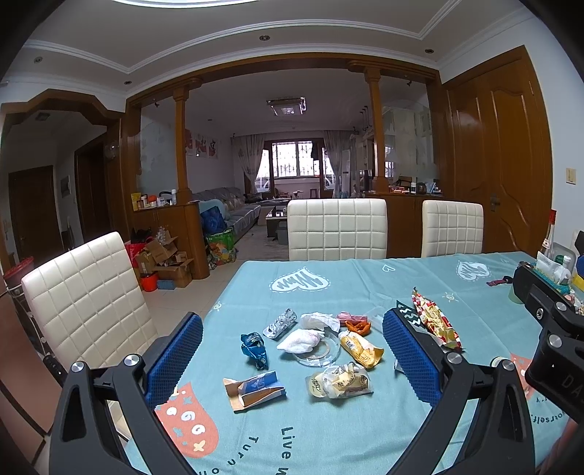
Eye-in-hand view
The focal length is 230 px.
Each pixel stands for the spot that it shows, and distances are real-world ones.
1. Calculate the distance from the point at <280, 176> to the point at <147, 109>.
3.3m.
2. How far is it from the point at <201, 241> over to the point at <226, 147>?
3.7m.
3. Has the point at <255, 59> got more than 3m of space between it and the camera?
No.
4. What is the depth value of the point at <147, 109>?
2.1m.
5. Estimate how far from the lens the point at <201, 241> is.
2.4m.
